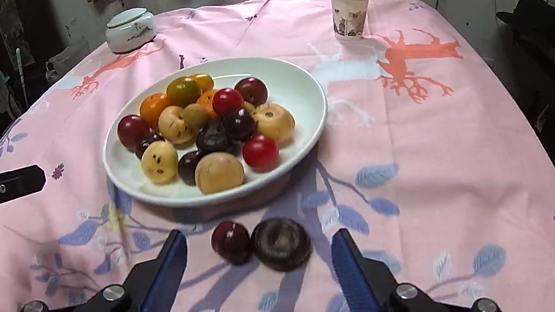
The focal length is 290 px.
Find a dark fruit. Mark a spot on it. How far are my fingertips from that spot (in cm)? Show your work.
Where the fingertips would meet: at (263, 241), depth ≈ 12.9 cm
Dark fruit: at (231, 241), depth ≈ 21.0 cm
Ahead = object depth − fingertip depth = 21.0 − 12.9 = 8.1 cm
Right of the fingertips ≈ -2.3 cm
Down from the fingertips ≈ 2.3 cm
Distance = √(ahead² + right² + down²) = √(8.1² + (-2.3)² + 2.3²) = 8.7 cm
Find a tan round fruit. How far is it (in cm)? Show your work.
Pixel: (218, 171)
Edges: (195, 177), (242, 166)
Apparent span = √((242 − 195)² + (177 − 166)²) = 48 px
Physical span ≈ 4.1 cm
Depth = focal length × physical span / apparent span = 290 × 4.1 / 48 = 24.8 cm
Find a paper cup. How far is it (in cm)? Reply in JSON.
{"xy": [350, 4], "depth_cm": 41.9}
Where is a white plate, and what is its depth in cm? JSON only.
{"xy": [292, 87], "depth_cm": 35.0}
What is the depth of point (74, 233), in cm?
25.6
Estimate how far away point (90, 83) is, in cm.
53.5
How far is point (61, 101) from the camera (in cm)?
50.1
